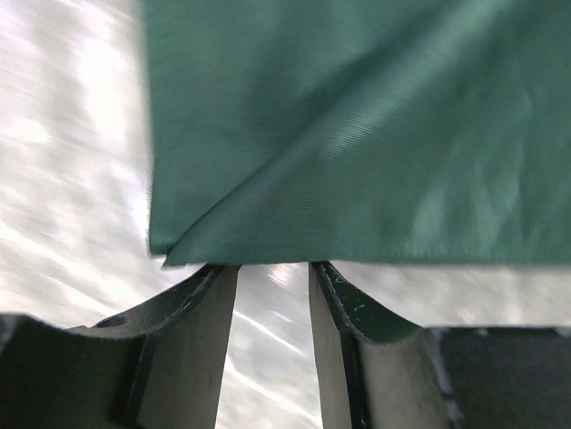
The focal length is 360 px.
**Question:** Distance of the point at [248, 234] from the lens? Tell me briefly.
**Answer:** Maybe 14.1 cm.

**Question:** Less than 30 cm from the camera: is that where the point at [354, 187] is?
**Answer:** yes

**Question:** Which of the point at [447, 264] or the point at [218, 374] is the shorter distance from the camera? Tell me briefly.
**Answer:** The nearer one is the point at [218, 374].

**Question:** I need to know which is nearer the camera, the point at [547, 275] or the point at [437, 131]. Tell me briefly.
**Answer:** Closer: the point at [437, 131]

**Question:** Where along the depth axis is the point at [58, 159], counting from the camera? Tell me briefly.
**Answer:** 13.2 cm from the camera.

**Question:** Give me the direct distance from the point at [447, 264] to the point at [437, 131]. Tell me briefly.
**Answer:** About 6.4 cm.

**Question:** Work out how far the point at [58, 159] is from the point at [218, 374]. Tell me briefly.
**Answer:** It comes to 9.8 cm.

